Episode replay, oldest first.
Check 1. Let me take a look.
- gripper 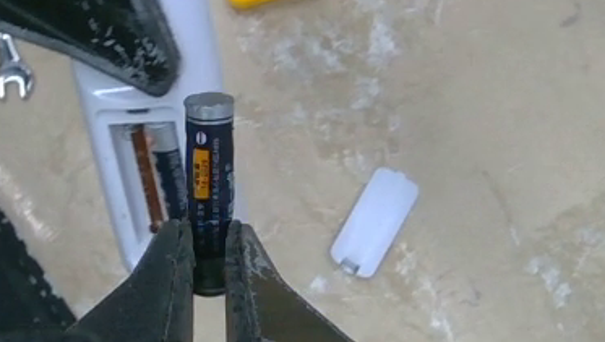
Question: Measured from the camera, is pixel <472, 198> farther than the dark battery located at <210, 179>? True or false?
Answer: True

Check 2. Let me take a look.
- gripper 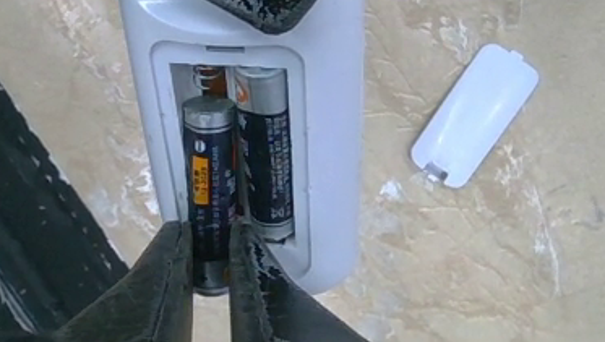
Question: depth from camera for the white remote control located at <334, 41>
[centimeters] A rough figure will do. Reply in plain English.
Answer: Relative to the camera, the white remote control located at <334, 41> sits at a depth of 12cm.

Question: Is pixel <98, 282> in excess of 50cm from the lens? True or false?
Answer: False

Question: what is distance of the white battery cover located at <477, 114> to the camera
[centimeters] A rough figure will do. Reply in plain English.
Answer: Seen from the camera, the white battery cover located at <477, 114> lies at a depth of 30cm.

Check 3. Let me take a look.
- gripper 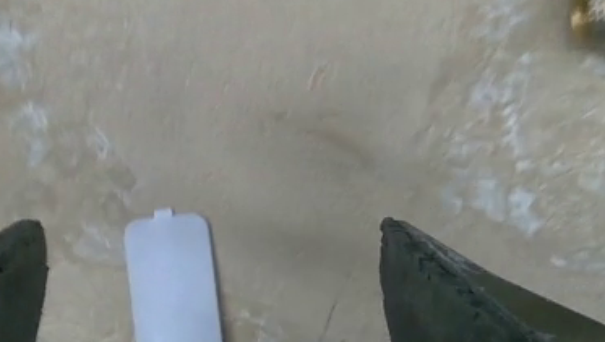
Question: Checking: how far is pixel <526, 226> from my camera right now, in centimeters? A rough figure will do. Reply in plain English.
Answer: Pixel <526, 226> appears at a camera distance of 21cm.

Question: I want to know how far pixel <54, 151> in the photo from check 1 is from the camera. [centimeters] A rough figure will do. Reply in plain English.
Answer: The picture puts pixel <54, 151> in the photo from check 1 at a depth of 41cm.

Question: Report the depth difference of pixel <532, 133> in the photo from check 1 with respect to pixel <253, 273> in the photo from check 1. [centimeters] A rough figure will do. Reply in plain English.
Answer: The depth offset of pixel <532, 133> in the photo from check 1 relative to pixel <253, 273> in the photo from check 1 is 31cm.

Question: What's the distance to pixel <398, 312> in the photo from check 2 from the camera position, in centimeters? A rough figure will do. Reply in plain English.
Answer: From where the picture was taken, pixel <398, 312> in the photo from check 2 is about 33cm away.

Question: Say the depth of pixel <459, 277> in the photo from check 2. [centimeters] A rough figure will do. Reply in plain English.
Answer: The estimated depth of pixel <459, 277> in the photo from check 2 from the camera is 32cm.

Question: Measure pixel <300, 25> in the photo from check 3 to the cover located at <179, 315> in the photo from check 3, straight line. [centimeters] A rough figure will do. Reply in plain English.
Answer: As the crow flies, pixel <300, 25> in the photo from check 3 to the cover located at <179, 315> in the photo from check 3 is 10cm.

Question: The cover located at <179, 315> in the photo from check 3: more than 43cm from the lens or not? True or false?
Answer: False

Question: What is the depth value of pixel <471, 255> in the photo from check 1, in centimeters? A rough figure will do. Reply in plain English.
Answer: Pixel <471, 255> in the photo from check 1 sits 41cm from the camera.

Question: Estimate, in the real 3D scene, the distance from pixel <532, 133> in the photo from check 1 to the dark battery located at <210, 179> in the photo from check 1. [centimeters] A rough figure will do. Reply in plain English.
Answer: As the crow flies, pixel <532, 133> in the photo from check 1 to the dark battery located at <210, 179> in the photo from check 1 is 31cm.

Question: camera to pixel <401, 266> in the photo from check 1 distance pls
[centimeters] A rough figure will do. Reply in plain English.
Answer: The distance from the camera to pixel <401, 266> in the photo from check 1 is 41cm.

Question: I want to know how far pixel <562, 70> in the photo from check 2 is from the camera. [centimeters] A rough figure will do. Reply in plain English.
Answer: Along the camera's viewing axis, pixel <562, 70> in the photo from check 2 is 30cm out.

